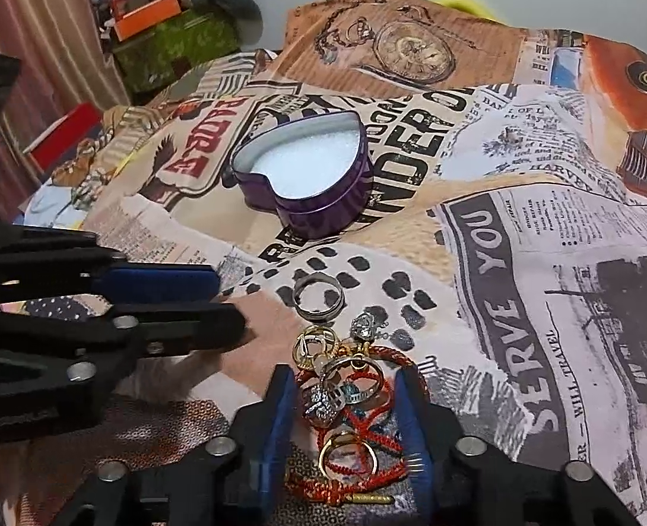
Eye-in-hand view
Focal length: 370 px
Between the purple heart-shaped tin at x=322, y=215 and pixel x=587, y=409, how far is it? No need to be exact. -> Roughly 18 cm.
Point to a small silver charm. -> x=365, y=324
